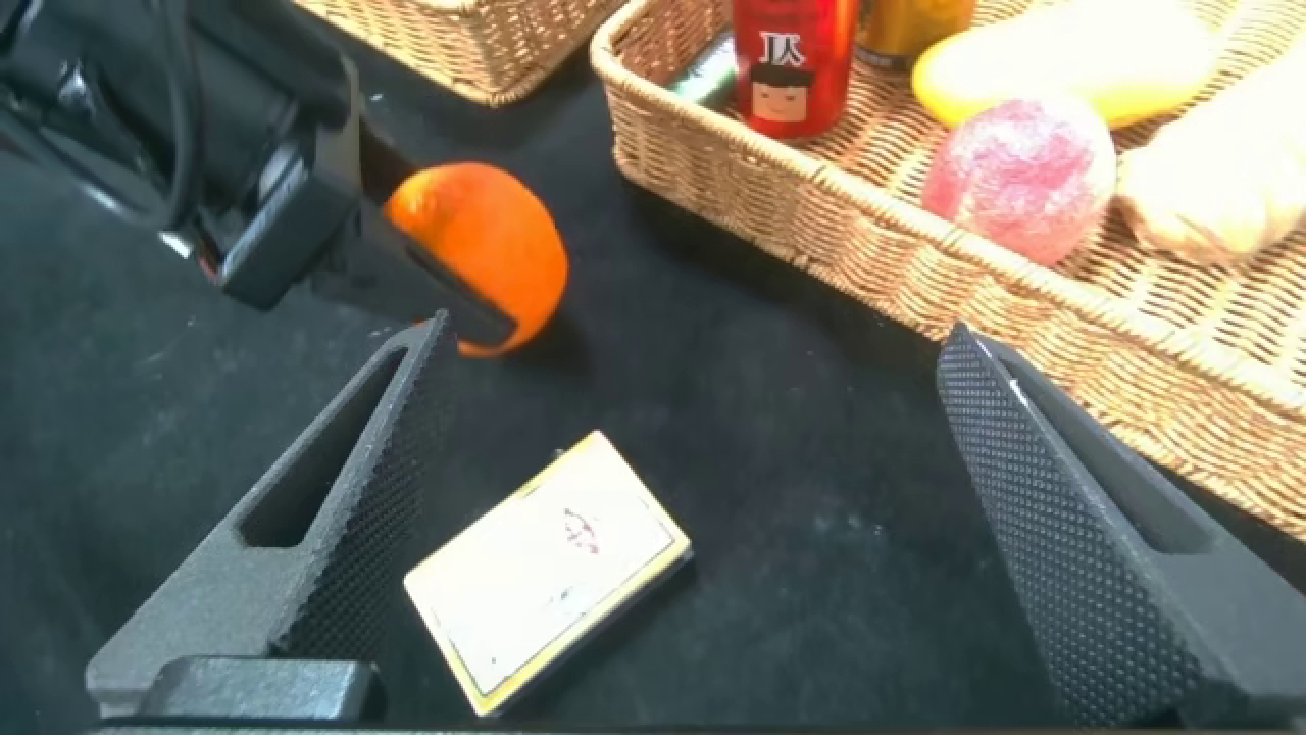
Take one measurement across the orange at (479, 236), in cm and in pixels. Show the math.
True size ≈ 7.3 cm
Edge pixels: (442, 166), (533, 335)
Size in pixels = √((533 - 442)² + (335 - 166)²) = 192 px
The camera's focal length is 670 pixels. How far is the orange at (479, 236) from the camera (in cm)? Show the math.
Distance from the camera = focal length × true size / size in pixels = 670 × 7.3 / 192 = 25.5 cm
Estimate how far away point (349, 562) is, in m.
0.08
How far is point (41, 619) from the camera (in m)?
0.29
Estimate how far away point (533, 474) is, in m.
0.29
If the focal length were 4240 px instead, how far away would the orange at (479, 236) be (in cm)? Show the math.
Distance from the camera = focal length × true size / size in pixels = 4240 × 7.3 / 192 = 161.2 cm
